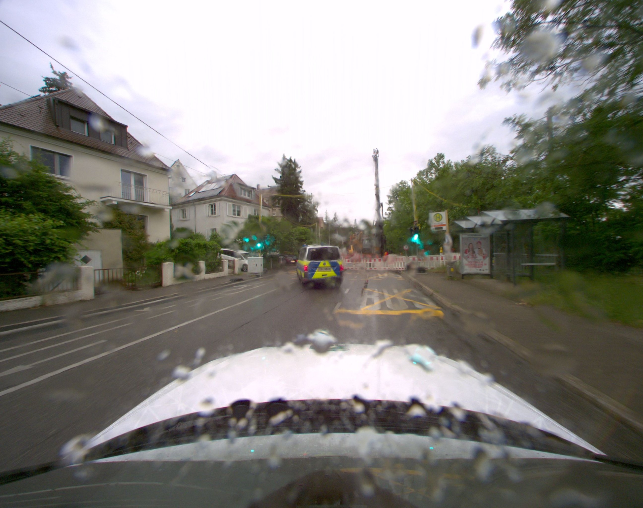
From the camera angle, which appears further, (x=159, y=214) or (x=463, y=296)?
(x=159, y=214)

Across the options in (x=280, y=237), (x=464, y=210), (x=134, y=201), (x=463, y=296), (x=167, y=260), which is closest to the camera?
(x=463, y=296)

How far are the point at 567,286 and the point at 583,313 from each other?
2.18 m

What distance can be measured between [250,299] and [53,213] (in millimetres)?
8995

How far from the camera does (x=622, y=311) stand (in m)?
4.72

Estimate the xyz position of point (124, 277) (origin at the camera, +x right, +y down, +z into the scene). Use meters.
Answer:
(-11.77, 1.42, 14.05)

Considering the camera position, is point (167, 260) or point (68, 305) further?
point (167, 260)

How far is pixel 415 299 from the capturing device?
790cm

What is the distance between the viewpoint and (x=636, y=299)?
537 cm

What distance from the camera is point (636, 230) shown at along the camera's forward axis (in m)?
8.85

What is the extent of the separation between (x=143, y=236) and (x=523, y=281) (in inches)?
826

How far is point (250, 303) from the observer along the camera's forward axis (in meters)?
7.69

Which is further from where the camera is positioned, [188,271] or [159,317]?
[188,271]

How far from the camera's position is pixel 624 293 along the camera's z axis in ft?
17.2

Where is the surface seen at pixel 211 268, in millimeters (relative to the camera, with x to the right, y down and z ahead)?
(-7256, 983, 15312)

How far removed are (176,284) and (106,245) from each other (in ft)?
18.5

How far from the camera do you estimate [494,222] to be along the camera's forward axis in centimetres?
890

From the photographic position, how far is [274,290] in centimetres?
1035

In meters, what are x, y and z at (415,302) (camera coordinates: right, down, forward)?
(2.79, 1.53, 7.50)

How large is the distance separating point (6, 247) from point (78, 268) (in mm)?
1815

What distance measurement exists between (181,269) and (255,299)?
721cm

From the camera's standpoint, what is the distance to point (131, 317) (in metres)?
6.09

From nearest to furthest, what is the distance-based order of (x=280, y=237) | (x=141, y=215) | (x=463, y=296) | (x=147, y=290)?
(x=463, y=296), (x=147, y=290), (x=141, y=215), (x=280, y=237)
